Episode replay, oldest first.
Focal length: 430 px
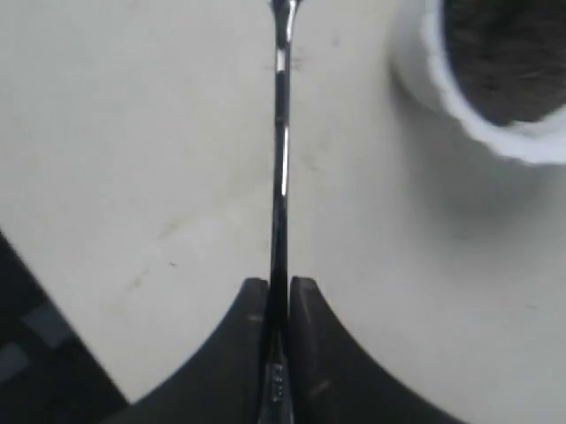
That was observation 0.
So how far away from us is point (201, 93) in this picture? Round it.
22 cm

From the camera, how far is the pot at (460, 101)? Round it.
16 cm

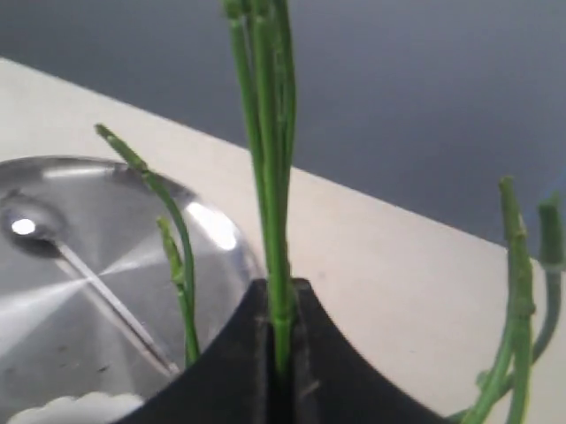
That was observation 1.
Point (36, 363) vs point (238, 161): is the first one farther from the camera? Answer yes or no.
No

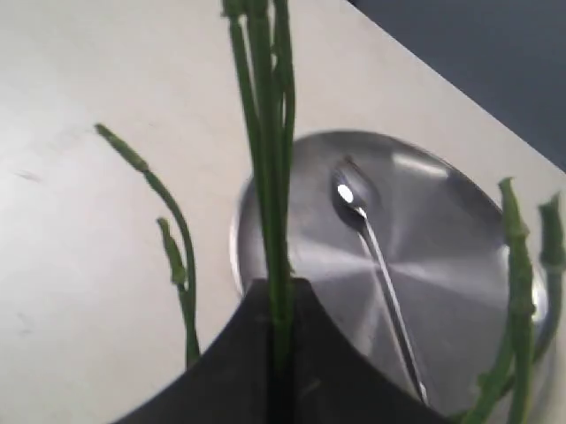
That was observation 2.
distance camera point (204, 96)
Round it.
41 cm

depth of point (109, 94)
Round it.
39 cm

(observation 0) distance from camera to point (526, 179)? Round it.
27 cm

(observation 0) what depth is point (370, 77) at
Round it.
24 cm

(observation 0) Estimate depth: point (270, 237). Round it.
24 cm

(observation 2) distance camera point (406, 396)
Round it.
7 cm

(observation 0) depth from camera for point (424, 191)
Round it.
26 cm

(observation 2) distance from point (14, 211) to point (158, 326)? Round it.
13 cm

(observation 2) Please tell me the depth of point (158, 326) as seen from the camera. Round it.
29 cm

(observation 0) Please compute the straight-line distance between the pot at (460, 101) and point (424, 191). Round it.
10 cm

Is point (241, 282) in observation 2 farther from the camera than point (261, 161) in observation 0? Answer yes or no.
Yes

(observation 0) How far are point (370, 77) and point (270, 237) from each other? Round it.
10 cm

